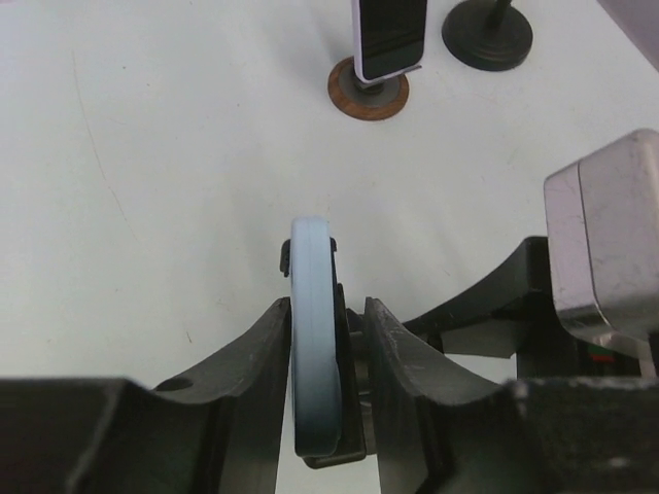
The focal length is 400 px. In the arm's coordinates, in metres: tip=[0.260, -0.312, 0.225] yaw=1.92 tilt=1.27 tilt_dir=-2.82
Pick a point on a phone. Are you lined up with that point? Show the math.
Phone: pixel (389, 26)
Spot straight below the gripper: (328, 298)
Gap right in the picture ≈ 0.064 m
Gap up in the picture ≈ 0.285 m
Picture right, in the arm's axes = (cos(yaw), sin(yaw)) = (cos(1.92), sin(1.92)) = (-0.342, 0.940)
Picture up, in the arm's axes = (-sin(yaw), cos(yaw)) = (-0.940, -0.342)
Move = gap right * picture right + gap up * picture up = 0.064 * (-0.342, 0.940) + 0.285 * (-0.940, -0.342) = (-0.290, -0.037) m
Target = tip + move = (0.260, -0.312) + (-0.290, -0.037) = (-0.030, -0.349) m
Length of the move = sqrt((-0.290)^2 + (-0.037)^2) = 0.292 m
Lined up (within 0.02 m)? 0.292 >= 0.02, so no
